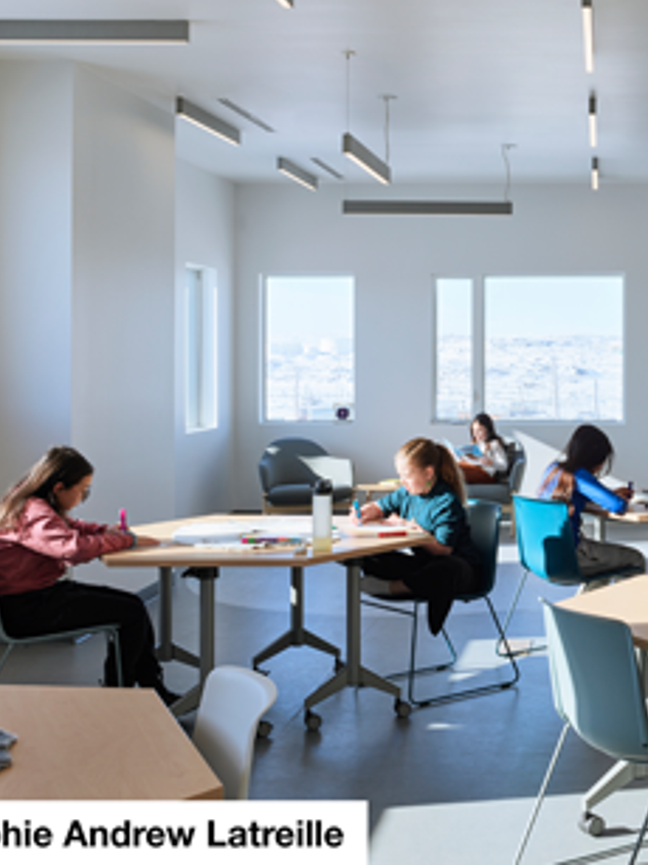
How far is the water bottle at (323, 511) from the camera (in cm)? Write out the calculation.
Opposite edges: (322, 477), (322, 553)
Actual size ≈ 31.2 cm
Size in pixels = 553 - 477 = 76 px
Focal length ≈ 1060 px
Depth = focal length · actual size / size in pixels = 1060 · 31.2 / 76 = 435.2 cm
